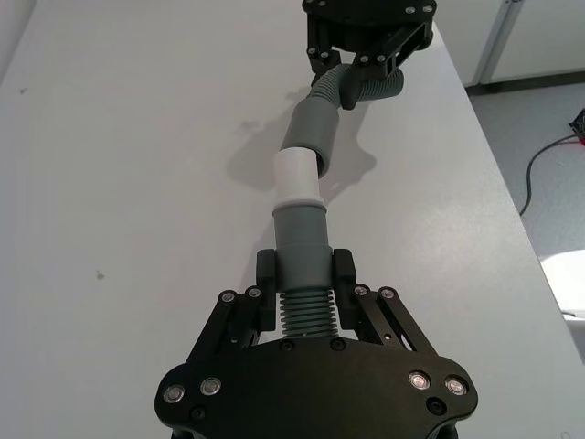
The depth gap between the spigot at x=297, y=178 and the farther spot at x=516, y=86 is 43 inches.
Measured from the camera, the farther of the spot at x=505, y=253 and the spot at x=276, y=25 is the spot at x=276, y=25.
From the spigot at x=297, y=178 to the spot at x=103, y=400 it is 8 inches.
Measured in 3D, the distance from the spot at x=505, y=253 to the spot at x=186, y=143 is 11 inches.
